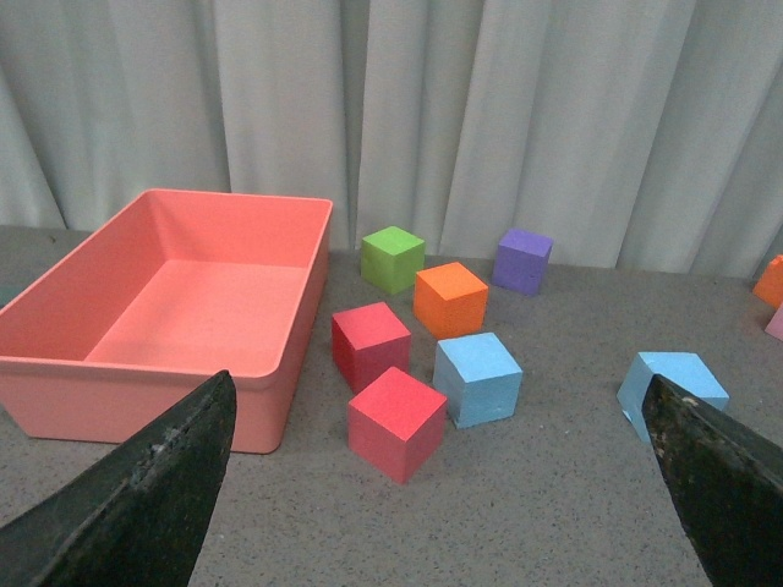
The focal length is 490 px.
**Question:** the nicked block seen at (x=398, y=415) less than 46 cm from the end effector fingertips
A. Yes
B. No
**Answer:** A

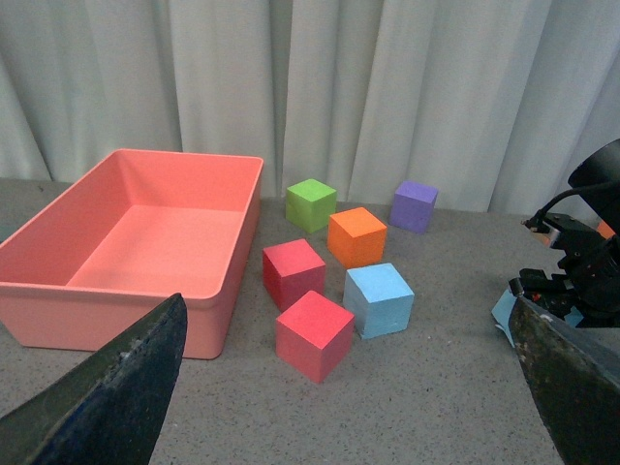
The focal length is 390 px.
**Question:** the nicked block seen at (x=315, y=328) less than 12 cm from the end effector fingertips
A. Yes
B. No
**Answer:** B

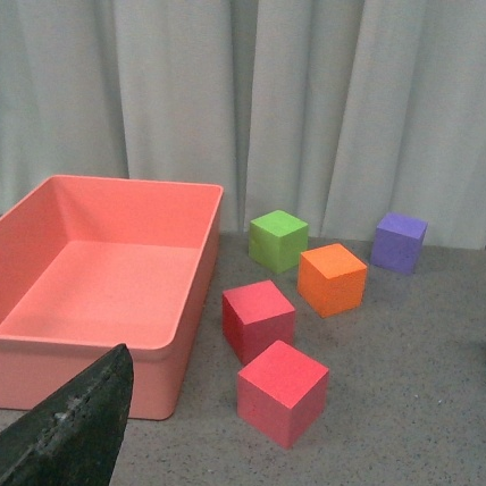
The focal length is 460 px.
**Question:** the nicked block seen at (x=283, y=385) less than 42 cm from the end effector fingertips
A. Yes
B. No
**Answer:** A

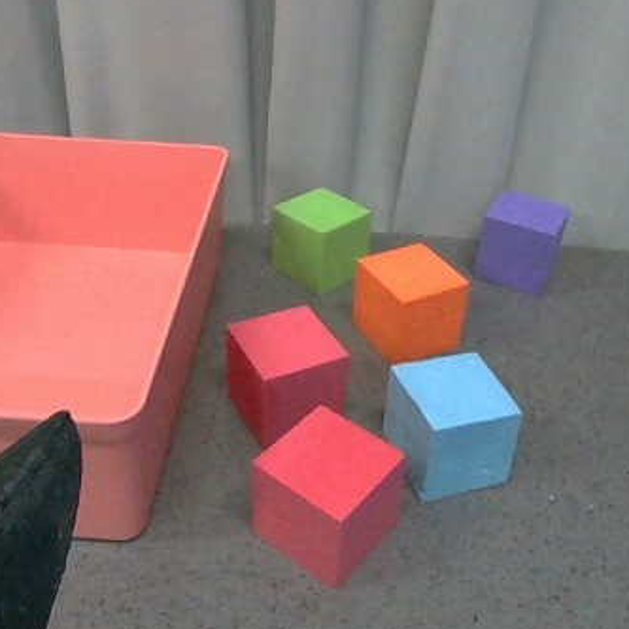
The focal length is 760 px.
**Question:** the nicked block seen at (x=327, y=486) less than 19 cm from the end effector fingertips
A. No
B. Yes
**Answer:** A

